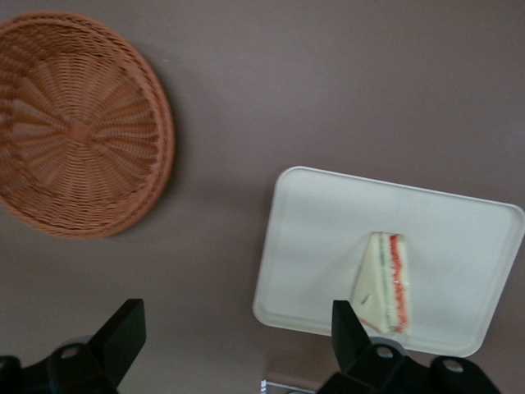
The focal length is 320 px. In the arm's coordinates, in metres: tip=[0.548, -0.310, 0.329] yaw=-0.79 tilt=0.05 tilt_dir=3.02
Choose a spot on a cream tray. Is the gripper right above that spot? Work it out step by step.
Cream tray: at (316, 245)
Spot straight below the gripper: (264, 193)
Gap right in the image ≈ 0.080 m
Gap up in the image ≈ -0.082 m
Image right, in the arm's axes = (cos(yaw), sin(yaw)) = (cos(-0.79), sin(-0.79)) = (0.704, -0.710)
Image up, in the arm's axes = (-sin(yaw), cos(yaw)) = (0.710, 0.704)
Move = gap right · image right + gap up · image up = 0.080 · (0.704, -0.710) + (-0.082) · (0.710, 0.704) = (-0.002, -0.115) m
Goal = tip + move = (0.548, -0.310) + (-0.002, -0.115) = (0.546, -0.425) m
Length of the move = √((-0.002)² + (-0.115)²) = 0.115 m
Lined up (within 0.02 m)? 0.115 ≥ 0.02, so no
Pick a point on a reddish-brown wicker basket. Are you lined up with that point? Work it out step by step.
Reddish-brown wicker basket: at (79, 124)
Spot straight below the gripper: (264, 193)
Gap right in the image ≈ -0.265 m
Gap up in the image ≈ 0.105 m
Image right, in the arm's axes = (cos(yaw), sin(yaw)) = (cos(-0.79), sin(-0.79)) = (0.704, -0.710)
Image up, in the arm's axes = (-sin(yaw), cos(yaw)) = (0.710, 0.704)
Move = gap right · image right + gap up · image up = -0.265 · (0.704, -0.710) + 0.105 · (0.710, 0.704) = (-0.112, 0.262) m
Goal = tip + move = (0.548, -0.310) + (-0.112, 0.262) = (0.436, -0.048) m
Length of the move = √((-0.112)² + 0.262²) = 0.285 m
Lined up (within 0.02 m)? 0.285 ≥ 0.02, so no
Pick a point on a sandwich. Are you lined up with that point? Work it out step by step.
Sandwich: at (388, 281)
Spot straight below the gripper: (264, 193)
Gap right in the image ≈ 0.175 m
Gap up in the image ≈ -0.116 m
Image right, in the arm's axes = (cos(yaw), sin(yaw)) = (cos(-0.79), sin(-0.79)) = (0.704, -0.710)
Image up, in the arm's axes = (-sin(yaw), cos(yaw)) = (0.710, 0.704)
Move = gap right · image right + gap up · image up = 0.175 · (0.704, -0.710) + (-0.116) · (0.710, 0.704) = (0.041, -0.206) m
Goal = tip + move = (0.548, -0.310) + (0.041, -0.206) = (0.589, -0.516) m
Length of the move = √(0.041² + (-0.206)²) = 0.210 m
Lined up (within 0.02 m)? 0.210 ≥ 0.02, so no
